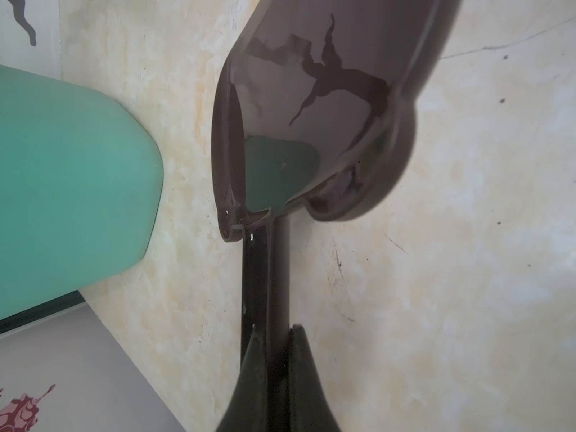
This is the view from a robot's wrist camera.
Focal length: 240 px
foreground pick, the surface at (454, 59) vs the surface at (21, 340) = surface at (454, 59)
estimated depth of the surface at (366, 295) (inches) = 6
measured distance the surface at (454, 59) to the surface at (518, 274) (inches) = 4
